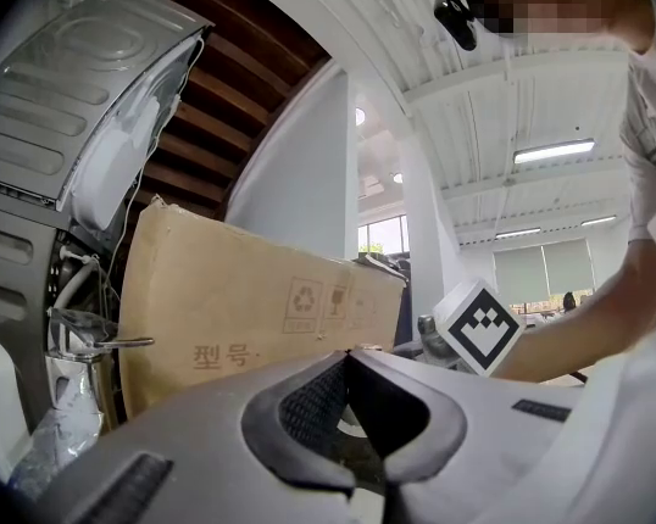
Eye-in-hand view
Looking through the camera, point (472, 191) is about 2.4 m away.
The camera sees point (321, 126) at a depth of 1.1 m.
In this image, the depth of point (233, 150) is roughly 1.4 m.
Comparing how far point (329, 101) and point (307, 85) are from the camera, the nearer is point (329, 101).
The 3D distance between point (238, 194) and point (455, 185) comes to 3.3 m.
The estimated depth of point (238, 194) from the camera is 2.0 m.
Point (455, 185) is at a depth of 2.6 m.
